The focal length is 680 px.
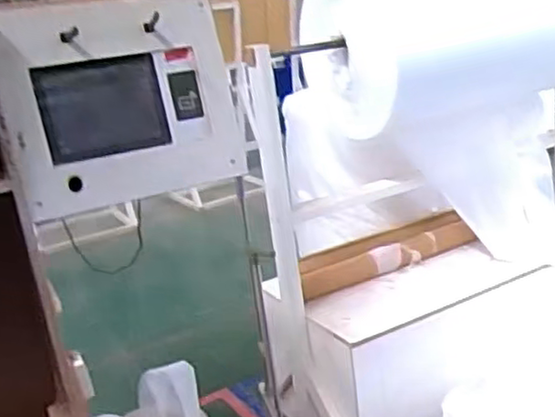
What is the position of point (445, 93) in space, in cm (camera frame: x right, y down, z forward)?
(56.7, -38.5, 229.3)

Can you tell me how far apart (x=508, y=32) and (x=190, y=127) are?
139.8cm

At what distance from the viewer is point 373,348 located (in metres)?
2.105

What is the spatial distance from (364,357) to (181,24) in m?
1.163

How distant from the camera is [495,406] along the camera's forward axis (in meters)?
2.056

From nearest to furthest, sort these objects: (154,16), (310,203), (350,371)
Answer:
(154,16)
(350,371)
(310,203)

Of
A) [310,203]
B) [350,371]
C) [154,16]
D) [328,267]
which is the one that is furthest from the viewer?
[310,203]

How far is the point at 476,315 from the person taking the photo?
2196 mm

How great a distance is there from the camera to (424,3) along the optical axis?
2203 millimetres

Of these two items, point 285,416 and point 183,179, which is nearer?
point 183,179

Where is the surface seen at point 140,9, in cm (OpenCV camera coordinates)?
(-27.4, -39.6, 140.1)

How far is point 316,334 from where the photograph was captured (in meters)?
2.255

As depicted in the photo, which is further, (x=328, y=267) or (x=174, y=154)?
(x=328, y=267)

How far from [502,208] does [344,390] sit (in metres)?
0.943

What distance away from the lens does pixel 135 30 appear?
1.408m

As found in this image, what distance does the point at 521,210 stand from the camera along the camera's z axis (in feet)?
8.447

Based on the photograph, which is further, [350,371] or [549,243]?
[549,243]

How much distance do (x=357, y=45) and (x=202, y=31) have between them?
0.836m

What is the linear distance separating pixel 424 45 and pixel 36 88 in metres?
1.309

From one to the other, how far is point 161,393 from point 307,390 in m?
0.522

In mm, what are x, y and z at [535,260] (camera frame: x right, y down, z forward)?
(939, 187, 2441)

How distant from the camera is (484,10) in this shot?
7.551ft

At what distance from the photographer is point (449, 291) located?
233.5 cm
